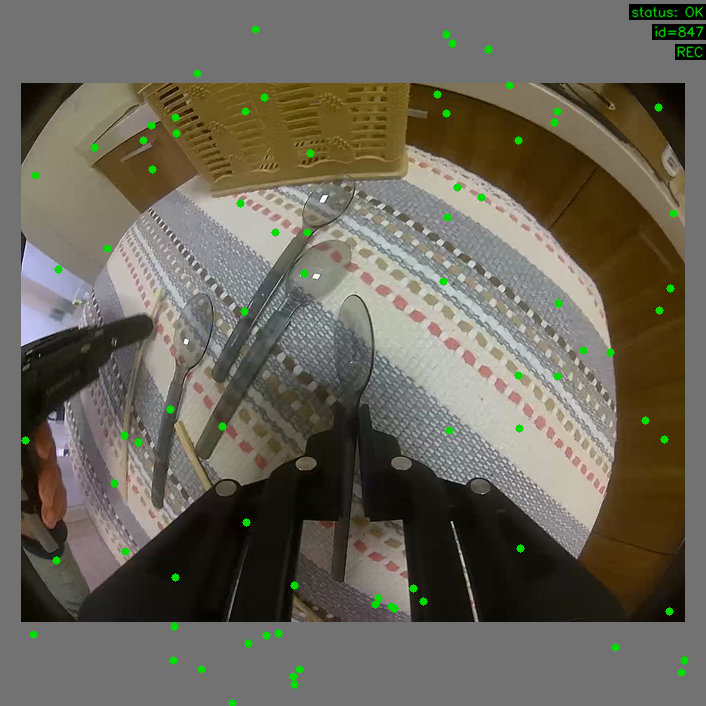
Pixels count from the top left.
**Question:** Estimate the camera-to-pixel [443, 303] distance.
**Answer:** 15 centimetres

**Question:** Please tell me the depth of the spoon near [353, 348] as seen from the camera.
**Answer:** 14 centimetres

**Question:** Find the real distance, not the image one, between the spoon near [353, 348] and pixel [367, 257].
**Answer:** 6 centimetres

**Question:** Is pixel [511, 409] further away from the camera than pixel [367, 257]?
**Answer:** no

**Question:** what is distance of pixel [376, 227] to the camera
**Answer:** 16 centimetres

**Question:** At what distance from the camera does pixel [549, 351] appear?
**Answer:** 13 centimetres

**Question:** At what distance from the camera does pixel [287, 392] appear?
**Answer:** 14 centimetres

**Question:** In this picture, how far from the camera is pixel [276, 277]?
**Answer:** 16 centimetres

